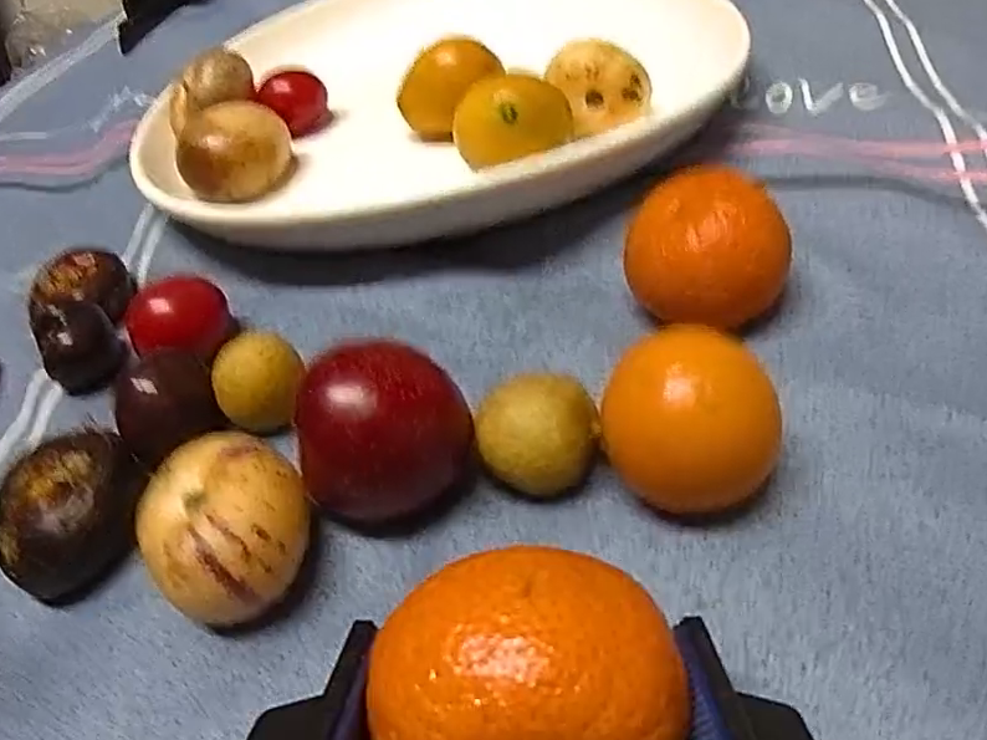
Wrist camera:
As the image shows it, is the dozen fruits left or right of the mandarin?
left

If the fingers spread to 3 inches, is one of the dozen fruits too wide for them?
no

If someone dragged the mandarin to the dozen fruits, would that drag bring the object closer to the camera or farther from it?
farther

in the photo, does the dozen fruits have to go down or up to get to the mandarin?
down

